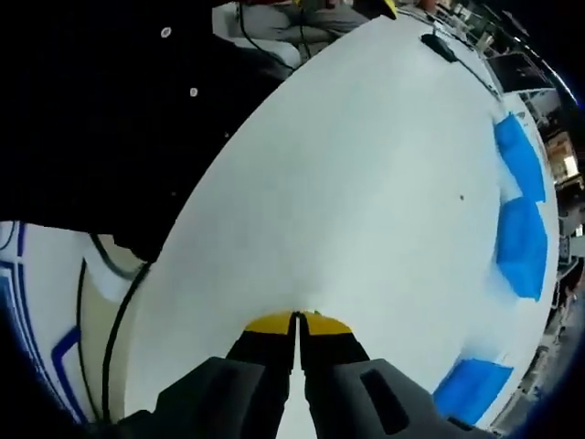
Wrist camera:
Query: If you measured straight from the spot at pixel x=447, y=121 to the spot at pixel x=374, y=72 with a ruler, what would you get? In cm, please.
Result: Approximately 11.5 centimetres.
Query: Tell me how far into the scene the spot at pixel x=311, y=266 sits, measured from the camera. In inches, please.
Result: It's about 5.4 inches away.
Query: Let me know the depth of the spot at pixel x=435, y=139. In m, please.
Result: 0.163 metres from the camera.
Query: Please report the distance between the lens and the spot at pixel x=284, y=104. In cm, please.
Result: Maybe 15.9 centimetres.
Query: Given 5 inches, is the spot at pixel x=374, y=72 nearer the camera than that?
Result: Nope
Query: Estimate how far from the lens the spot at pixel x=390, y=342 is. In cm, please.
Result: 12.9 centimetres from the camera.
